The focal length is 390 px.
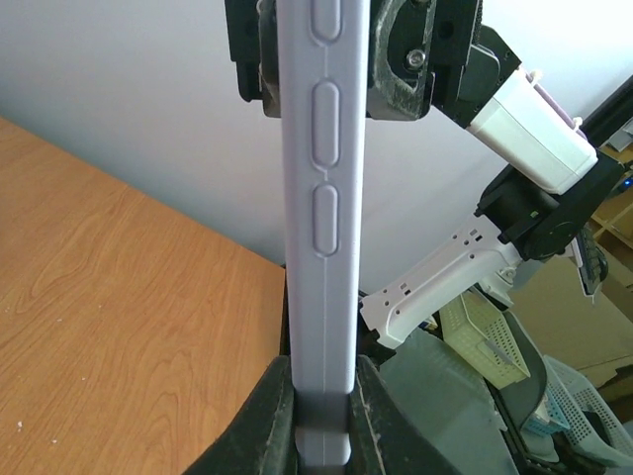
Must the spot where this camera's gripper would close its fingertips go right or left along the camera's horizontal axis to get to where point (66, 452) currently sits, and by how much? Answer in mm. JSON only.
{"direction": "left", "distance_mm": 219}

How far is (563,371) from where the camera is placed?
4.666 feet

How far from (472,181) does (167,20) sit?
1.962 ft

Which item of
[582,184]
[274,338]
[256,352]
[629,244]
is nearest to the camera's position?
[582,184]

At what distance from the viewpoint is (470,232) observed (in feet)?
1.495

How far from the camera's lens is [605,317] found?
8.614 ft

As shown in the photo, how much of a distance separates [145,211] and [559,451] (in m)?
1.361

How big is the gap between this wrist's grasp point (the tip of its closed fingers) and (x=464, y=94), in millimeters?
228

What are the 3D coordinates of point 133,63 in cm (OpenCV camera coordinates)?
(-29.3, -28.4, 62.3)

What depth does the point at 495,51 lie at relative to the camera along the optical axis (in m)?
0.248

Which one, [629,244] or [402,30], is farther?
[629,244]

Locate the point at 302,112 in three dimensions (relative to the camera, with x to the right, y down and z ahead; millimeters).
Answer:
(-2, -21, 63)

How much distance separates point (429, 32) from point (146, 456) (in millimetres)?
424

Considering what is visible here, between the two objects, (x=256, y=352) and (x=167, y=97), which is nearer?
(x=256, y=352)

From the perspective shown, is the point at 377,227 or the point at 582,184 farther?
the point at 377,227

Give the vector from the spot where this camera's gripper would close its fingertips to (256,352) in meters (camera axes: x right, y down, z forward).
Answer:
(-0.084, 0.131, 0.467)

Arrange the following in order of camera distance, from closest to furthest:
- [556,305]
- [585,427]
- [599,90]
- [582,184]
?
[582,184], [599,90], [585,427], [556,305]

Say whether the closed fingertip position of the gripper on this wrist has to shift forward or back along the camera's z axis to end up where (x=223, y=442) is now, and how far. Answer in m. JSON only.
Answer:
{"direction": "back", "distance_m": 0.039}

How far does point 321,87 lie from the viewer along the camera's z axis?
62mm

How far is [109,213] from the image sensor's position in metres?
0.592

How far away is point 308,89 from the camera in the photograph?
62 mm

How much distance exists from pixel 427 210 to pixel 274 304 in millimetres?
360

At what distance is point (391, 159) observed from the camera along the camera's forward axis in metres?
0.717

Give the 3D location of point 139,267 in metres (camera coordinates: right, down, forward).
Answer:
(-0.247, 0.041, 0.548)

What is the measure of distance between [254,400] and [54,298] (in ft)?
1.531

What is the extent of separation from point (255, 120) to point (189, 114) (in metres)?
0.114

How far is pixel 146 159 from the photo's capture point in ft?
2.314
